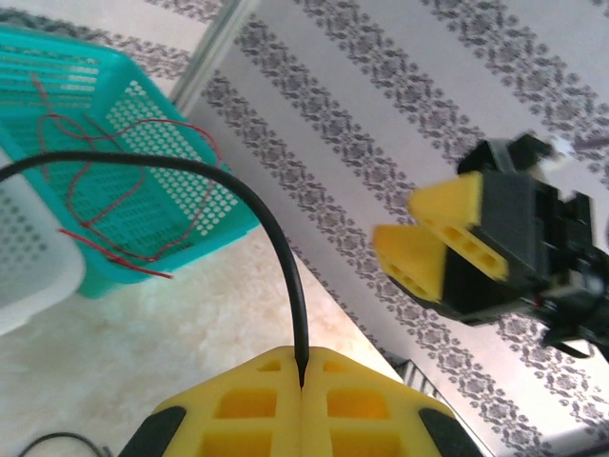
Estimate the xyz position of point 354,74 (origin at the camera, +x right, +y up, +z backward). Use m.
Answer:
(0.099, 0.277, -0.658)

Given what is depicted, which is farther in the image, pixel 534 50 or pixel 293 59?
pixel 293 59

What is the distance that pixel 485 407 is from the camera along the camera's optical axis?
70.4 cm

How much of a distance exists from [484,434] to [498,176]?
0.71 meters

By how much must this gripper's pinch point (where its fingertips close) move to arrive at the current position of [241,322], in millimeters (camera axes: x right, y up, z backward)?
(-81, -93, -432)

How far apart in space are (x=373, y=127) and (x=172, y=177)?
0.35 m

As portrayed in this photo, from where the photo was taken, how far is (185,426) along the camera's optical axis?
5.9 cm

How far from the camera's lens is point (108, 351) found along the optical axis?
38.3 centimetres

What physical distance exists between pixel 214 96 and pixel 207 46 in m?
0.10

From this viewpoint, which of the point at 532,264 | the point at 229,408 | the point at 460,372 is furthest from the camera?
the point at 460,372

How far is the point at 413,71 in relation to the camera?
2.017 feet

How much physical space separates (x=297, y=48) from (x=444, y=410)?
728 mm

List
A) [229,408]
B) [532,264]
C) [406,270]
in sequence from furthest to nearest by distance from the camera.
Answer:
[406,270]
[532,264]
[229,408]

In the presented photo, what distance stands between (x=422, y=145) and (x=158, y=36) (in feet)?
1.64

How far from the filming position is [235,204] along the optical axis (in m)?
0.54

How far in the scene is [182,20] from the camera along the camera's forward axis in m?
0.67

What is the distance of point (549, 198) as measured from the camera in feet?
0.70

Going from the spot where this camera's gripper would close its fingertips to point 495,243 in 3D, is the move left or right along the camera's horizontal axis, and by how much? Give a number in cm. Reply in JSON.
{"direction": "right", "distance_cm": 9.8}

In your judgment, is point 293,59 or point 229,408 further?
point 293,59

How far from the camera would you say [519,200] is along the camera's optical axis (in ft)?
0.65

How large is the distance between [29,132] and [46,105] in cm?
5.4

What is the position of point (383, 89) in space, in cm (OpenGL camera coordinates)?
(14.6, 24.6, -64.4)

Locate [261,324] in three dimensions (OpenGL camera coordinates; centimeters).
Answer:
(-5.4, -13.5, -54.8)

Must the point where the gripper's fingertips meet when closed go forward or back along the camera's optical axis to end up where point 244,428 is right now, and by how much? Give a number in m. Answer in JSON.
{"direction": "back", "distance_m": 0.035}

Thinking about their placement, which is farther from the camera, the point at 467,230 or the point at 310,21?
the point at 310,21

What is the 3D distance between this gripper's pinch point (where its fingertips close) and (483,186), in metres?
0.15

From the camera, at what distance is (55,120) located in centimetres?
52.3
